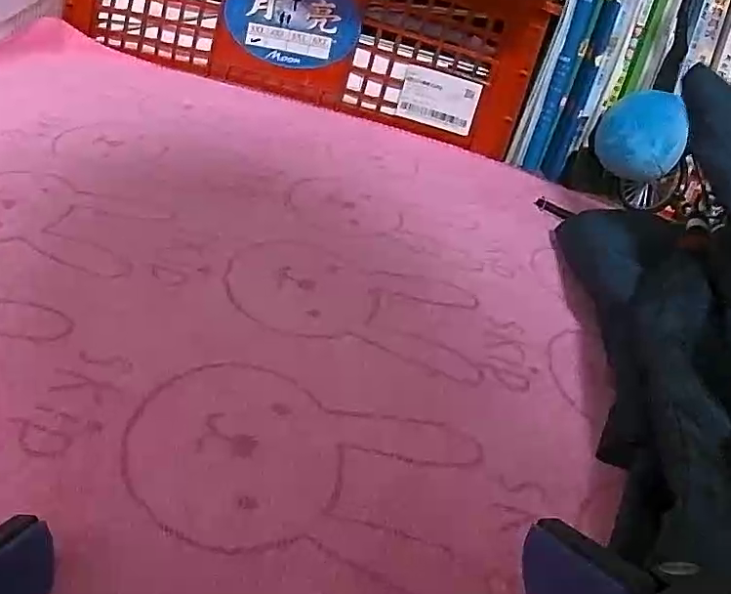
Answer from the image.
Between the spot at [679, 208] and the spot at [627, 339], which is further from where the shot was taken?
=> the spot at [679, 208]
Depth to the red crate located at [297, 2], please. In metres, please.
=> about 0.508 meters
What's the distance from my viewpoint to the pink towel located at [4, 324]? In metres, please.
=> about 0.202 meters
